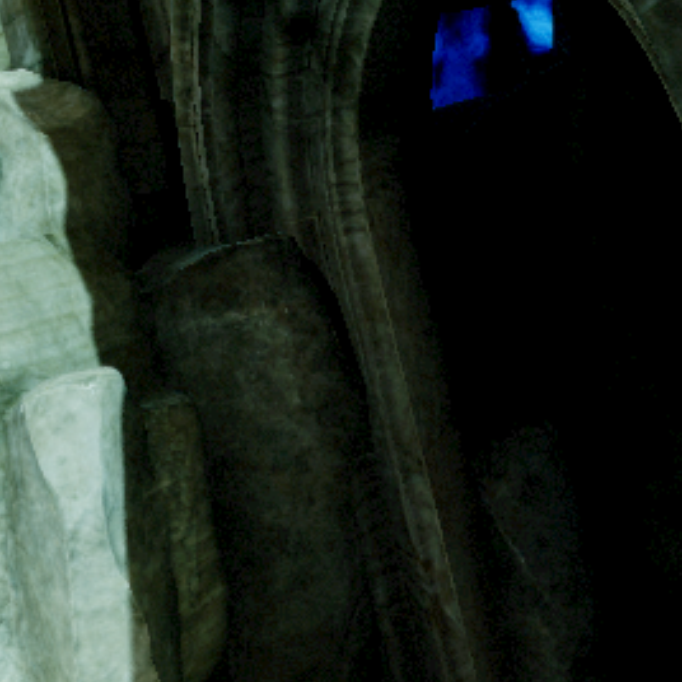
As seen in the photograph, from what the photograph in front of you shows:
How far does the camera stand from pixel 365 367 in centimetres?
516

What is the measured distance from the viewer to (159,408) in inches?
180

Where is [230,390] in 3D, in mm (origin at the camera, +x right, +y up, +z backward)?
(-694, -273, -4979)

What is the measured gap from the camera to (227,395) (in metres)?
4.98

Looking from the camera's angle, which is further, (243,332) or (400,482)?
(400,482)

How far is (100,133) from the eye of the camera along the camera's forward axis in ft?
16.2

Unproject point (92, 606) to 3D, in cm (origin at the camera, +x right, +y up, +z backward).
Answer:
(-126, -129, -419)

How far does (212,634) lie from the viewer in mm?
4888

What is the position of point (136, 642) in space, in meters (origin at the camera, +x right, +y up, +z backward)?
(-1.07, -1.49, -4.33)

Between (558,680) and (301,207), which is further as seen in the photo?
(558,680)

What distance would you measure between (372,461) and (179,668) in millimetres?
1636

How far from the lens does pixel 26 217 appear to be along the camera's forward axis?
14.8 ft

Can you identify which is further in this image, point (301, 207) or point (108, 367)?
point (301, 207)

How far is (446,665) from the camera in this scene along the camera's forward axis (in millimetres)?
5494

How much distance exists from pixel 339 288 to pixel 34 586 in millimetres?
2390

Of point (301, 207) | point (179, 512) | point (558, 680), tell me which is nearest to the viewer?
point (179, 512)

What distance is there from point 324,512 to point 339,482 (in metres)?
0.21

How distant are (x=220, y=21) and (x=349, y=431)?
2.62m

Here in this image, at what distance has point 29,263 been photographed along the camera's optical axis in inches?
173

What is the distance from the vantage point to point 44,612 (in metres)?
4.33

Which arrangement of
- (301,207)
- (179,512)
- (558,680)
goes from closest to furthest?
(179,512) < (301,207) < (558,680)

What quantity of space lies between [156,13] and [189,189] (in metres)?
1.24

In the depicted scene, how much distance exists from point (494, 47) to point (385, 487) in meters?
8.29
